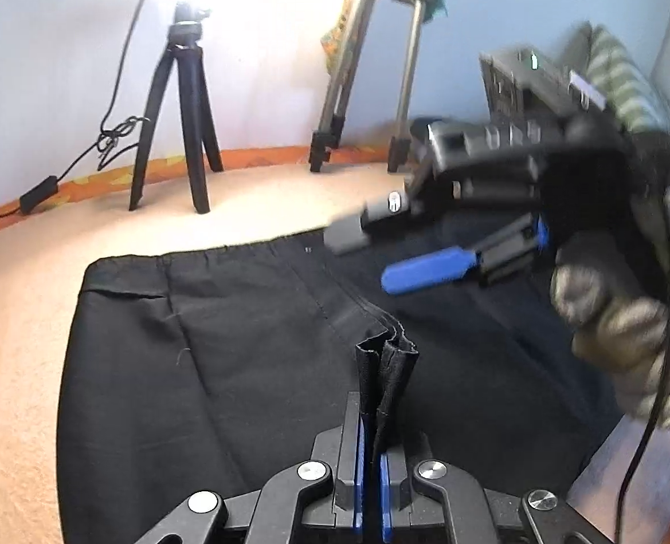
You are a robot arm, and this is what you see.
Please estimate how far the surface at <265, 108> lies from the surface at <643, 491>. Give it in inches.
about 22.6 in
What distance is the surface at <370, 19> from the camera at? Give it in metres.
about 0.399 m
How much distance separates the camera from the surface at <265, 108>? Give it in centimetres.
about 43.6 cm
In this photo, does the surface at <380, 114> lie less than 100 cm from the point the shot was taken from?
yes
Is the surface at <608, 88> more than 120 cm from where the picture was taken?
no
